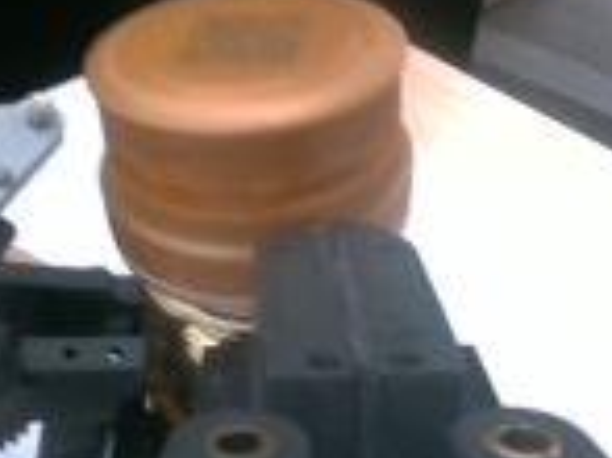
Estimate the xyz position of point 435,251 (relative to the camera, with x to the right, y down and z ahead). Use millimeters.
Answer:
(61, 11, 439)

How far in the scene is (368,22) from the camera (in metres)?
0.106

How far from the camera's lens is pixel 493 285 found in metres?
0.422

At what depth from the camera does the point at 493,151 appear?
52.6cm

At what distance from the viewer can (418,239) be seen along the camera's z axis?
447 mm

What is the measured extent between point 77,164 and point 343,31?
1.360 feet

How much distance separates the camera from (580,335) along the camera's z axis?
39.6 centimetres

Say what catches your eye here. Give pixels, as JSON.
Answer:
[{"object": "cap", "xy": [247, 97]}]

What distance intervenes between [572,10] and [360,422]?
6.633ft

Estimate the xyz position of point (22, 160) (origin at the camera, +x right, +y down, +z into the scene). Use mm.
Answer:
(-48, -12, 151)

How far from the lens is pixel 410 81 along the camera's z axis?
23.21 inches

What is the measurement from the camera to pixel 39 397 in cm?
19.4

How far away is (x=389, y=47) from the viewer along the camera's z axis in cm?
10.0
